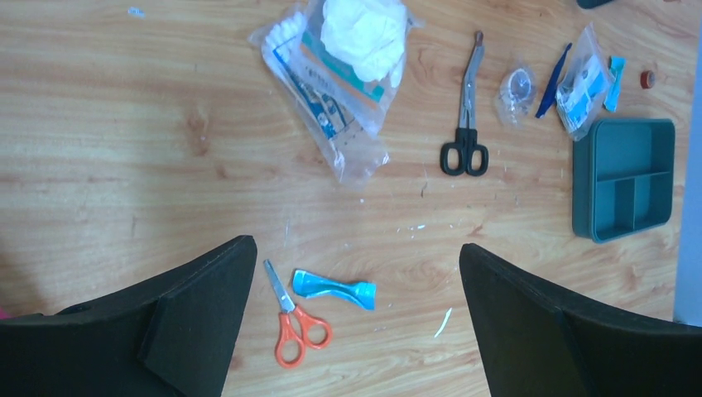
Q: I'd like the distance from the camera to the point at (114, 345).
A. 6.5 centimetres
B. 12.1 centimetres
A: A
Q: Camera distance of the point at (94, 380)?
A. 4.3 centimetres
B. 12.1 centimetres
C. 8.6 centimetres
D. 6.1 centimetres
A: D
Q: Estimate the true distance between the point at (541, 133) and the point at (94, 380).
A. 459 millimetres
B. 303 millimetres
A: A
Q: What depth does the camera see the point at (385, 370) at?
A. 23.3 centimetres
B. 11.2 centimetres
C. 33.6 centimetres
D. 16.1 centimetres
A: C
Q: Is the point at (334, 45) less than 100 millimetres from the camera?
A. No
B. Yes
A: A
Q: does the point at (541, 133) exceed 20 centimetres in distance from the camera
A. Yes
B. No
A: A
